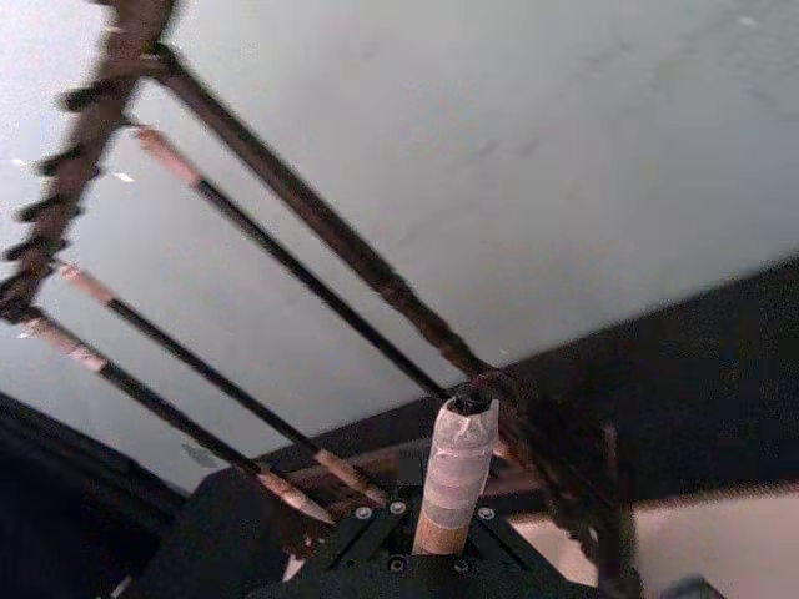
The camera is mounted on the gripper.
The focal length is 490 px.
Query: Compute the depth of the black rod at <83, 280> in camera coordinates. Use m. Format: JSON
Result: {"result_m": 0.256}
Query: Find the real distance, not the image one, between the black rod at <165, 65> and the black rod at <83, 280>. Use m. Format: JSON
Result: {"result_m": 0.138}
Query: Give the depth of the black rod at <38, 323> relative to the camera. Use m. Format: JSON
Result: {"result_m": 0.307}
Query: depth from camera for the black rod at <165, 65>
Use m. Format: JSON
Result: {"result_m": 0.172}
